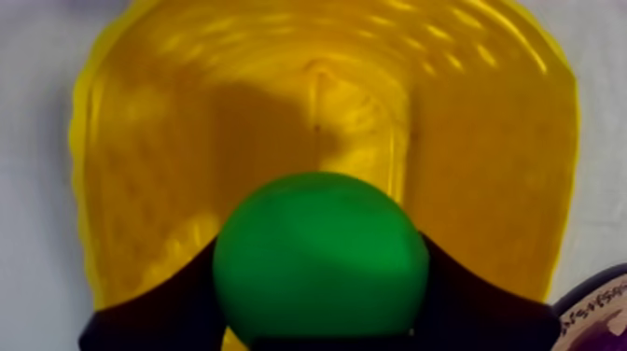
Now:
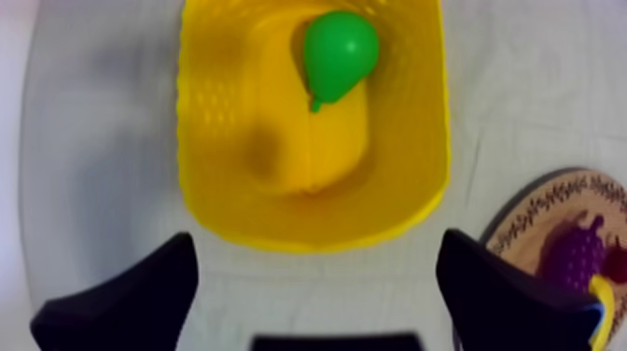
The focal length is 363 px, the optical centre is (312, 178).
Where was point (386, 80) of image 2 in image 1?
[444, 176]
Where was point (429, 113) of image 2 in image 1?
[515, 275]
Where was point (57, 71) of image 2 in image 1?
out of view
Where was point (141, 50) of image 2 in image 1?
[65, 93]
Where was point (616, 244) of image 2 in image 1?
out of view
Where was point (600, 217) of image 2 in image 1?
out of view
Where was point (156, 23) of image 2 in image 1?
[84, 49]
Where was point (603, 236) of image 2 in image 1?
out of view
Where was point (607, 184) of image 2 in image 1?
out of view
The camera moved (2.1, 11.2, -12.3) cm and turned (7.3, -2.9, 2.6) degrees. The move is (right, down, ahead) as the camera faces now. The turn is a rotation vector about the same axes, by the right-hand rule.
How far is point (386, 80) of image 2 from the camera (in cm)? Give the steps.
In image 1: (444, 176)
Lens distortion: too large to triangulate
Depth ≈ 32.5 cm
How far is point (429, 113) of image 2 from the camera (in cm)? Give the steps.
In image 1: (515, 275)
Lens distortion: too large to triangulate
Depth ≈ 26.4 cm
